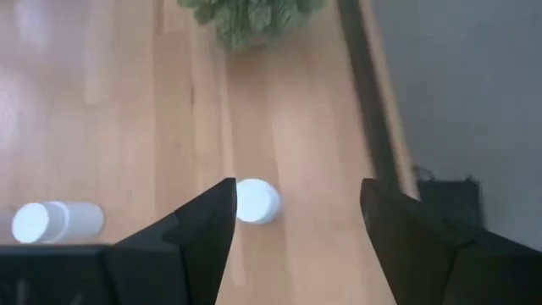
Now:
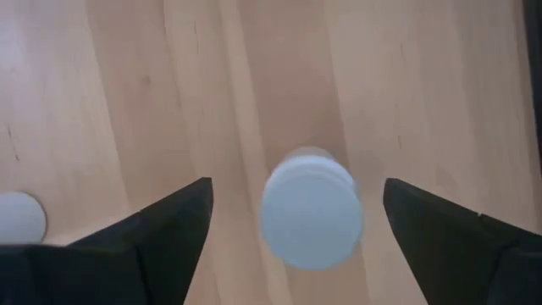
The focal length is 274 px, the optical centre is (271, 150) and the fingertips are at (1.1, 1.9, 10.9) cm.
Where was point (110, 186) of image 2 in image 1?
[147, 203]
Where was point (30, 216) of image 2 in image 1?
[97, 216]
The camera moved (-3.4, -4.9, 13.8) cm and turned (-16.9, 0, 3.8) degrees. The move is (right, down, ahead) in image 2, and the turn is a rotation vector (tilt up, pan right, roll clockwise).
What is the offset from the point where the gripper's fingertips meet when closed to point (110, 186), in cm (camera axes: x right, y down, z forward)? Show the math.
Match in image 1: (147, 203)
Lens distortion: small
With the camera's turn undone = (147, 203) rotated by (16.9, 0, -3.8) degrees = (150, 129)
Disparity in y = 129 - 186 = -57 px
Pixels from centre = 129 - 150 = -21 px
Depth = (focal length * move down - pixels from centre * move ahead) / disparity = (274 * (-4.9) - (-21) * 13.8) / (-57) = (-1342.6 - (-289.8)) / (-57) = -1052.8 / (-57) = 18.5 cm
Right of the camera ~ -11.1 cm
Down from the camera ~ 2.5 cm
From the fingertips = (right, down, depth) - fingertips = (-11.1, 2.5, 18.5) - (1.1, 1.9, 10.9) = (-12.2, 0.6, 7.6) cm
Between the fingers? no
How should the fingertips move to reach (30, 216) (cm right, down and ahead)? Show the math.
Match in image 1: (97, 216)
Lens distortion: small
With the camera's turn undone = (97, 216) rotated by (16.9, 0, -3.8) degrees = (105, 145)
Disparity in x = 105 - 30 = 75 px
Pixels from centre = 105 - 271 = -166 px
Depth = (focal length * move right - pixels from centre * move ahead) / disparity = (274 * (-3.4) - (-166) * 13.8) / 75 = (-931.6 - (-2290.8)) / 75 = 1359.2 / 75 = 18.1 cm
Right of the camera ~ -16.2 cm
Down from the camera ~ 4.4 cm
From the fingertips = (right, down, depth) - fingertips = (-16.2, 4.4, 18.1) - (1.1, 1.9, 10.9) = (-17.3, 2.5, 7.2) cm
Between the fingers? no
